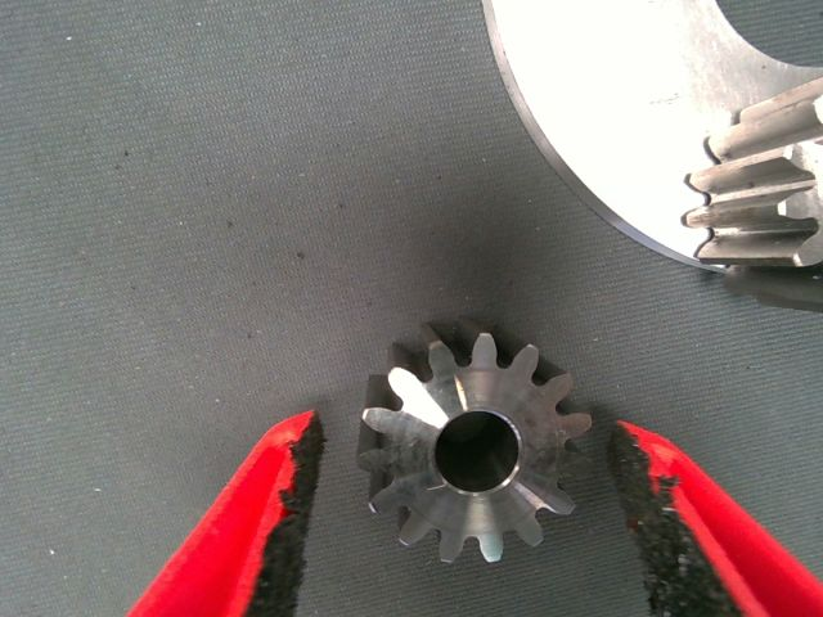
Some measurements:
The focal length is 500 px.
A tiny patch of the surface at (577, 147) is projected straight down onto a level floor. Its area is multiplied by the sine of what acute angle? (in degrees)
approx. 83°

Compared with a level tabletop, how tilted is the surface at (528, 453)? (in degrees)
approx. 6°

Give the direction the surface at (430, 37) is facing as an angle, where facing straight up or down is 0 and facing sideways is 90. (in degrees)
approx. 0°

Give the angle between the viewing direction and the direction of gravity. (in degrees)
approx. 6°

